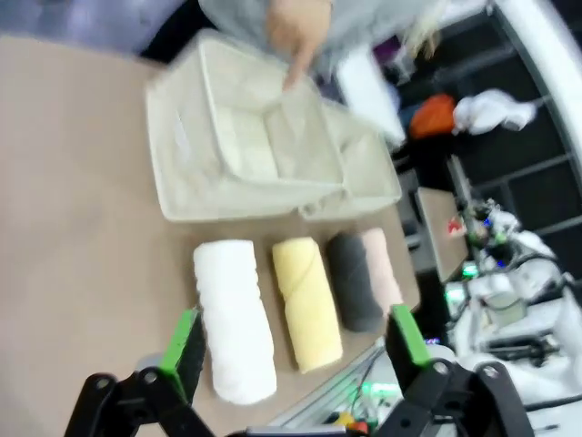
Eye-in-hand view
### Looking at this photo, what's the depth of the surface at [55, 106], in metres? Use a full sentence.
Relative to the camera, the surface at [55, 106] sits at a depth of 0.320 m.

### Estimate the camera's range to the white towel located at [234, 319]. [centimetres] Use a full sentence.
The distance between the lens and the white towel located at [234, 319] is 37.7 cm.

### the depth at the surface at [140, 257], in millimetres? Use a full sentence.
The z-distance from the camera to the surface at [140, 257] is 372 mm.

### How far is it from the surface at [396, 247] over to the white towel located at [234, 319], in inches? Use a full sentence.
The distance from the surface at [396, 247] to the white towel located at [234, 319] is 29.7 in.

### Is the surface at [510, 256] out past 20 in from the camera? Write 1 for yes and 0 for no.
1

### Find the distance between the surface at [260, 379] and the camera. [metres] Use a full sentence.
The surface at [260, 379] has a depth from the camera of 0.368 m.

